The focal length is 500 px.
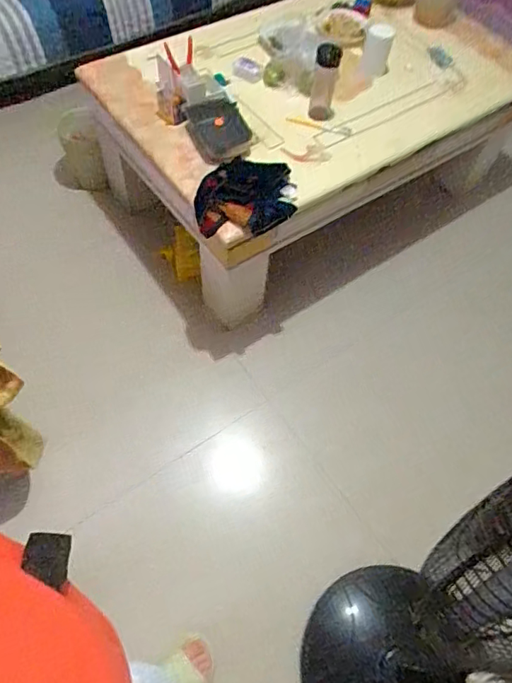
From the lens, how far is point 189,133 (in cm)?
128.3

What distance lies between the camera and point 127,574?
1.370 meters

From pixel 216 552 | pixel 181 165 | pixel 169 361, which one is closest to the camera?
pixel 181 165

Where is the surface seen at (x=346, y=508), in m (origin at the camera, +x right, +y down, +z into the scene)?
(0.248, 0.457, 1.383)

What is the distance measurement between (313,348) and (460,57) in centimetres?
95.4

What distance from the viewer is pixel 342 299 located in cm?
161.7

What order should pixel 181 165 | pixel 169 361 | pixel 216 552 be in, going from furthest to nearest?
pixel 169 361 > pixel 216 552 > pixel 181 165

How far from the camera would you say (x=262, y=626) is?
1.290m

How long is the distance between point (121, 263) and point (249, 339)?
0.530 metres

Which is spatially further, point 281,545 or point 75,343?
point 75,343

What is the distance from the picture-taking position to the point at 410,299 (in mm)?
1704

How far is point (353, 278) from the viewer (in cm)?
166.2

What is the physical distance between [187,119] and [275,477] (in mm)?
1001

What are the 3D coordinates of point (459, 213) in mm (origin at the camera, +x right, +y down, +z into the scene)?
(721, -455, 1787)

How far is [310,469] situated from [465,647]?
1.815 ft

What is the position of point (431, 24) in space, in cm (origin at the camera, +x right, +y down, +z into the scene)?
(52.8, -95.8, 152.1)

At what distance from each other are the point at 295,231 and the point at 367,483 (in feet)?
2.378

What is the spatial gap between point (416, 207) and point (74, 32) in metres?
1.460

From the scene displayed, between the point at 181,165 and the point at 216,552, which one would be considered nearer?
the point at 181,165

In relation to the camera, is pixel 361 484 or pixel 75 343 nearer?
pixel 361 484

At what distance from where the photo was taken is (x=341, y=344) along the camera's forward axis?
5.087ft

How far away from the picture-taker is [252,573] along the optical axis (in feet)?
4.459

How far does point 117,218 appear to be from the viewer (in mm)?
1711
